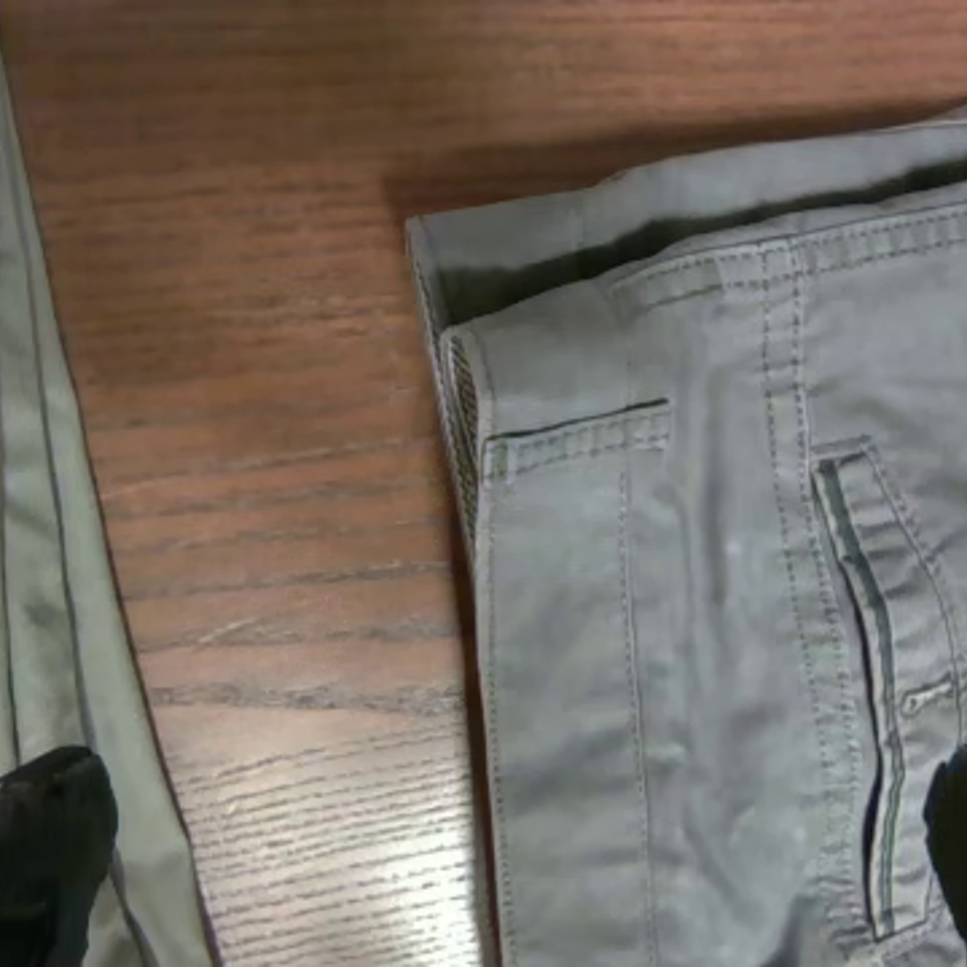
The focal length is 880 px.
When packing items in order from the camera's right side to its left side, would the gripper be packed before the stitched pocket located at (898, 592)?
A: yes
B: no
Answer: B
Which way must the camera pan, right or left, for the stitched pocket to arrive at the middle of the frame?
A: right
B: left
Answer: A
